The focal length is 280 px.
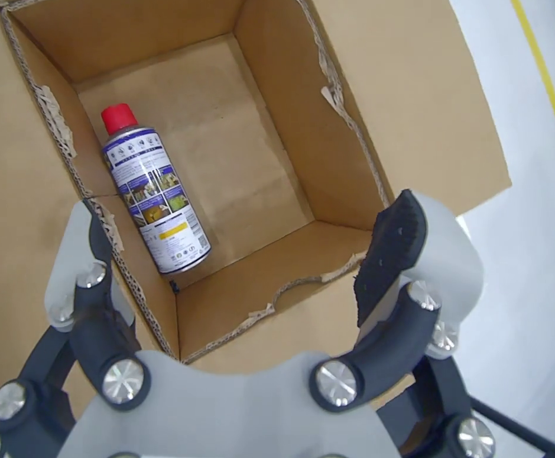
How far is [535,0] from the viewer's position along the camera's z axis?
5.232 ft

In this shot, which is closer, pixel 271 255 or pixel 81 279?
pixel 81 279

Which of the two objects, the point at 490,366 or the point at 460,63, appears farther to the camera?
the point at 490,366

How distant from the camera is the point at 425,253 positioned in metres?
0.08

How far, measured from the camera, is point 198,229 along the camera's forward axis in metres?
0.31

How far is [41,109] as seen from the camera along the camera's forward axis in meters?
0.17

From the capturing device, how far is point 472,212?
1.47m

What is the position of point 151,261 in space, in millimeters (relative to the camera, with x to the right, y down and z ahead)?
(-133, 35, 290)

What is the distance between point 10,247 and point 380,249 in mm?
215

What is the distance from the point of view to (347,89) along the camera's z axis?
0.783 feet

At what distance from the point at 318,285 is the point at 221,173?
0.19 metres

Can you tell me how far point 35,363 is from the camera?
0.237 feet

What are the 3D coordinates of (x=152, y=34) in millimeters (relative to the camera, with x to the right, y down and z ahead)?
(-135, -209, 263)

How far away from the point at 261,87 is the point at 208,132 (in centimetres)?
9.6

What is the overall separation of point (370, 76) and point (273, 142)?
170 millimetres

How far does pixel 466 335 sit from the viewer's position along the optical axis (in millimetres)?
1502

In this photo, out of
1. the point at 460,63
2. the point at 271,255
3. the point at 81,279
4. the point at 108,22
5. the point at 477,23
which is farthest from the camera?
the point at 477,23

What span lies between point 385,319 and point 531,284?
2121mm

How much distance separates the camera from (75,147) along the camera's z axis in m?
0.19

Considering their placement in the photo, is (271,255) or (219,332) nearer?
(219,332)

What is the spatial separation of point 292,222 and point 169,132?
0.20m

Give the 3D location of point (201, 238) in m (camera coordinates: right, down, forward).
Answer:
(-0.086, 0.011, 0.307)

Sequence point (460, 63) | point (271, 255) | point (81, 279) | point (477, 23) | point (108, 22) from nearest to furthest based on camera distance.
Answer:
point (81, 279) → point (108, 22) → point (460, 63) → point (271, 255) → point (477, 23)
